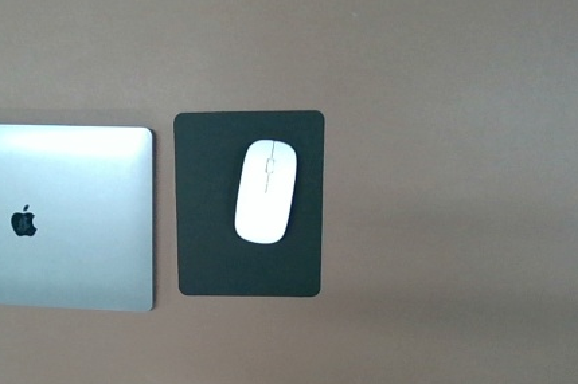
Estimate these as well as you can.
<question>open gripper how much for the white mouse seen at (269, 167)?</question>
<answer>5.6 cm.</answer>
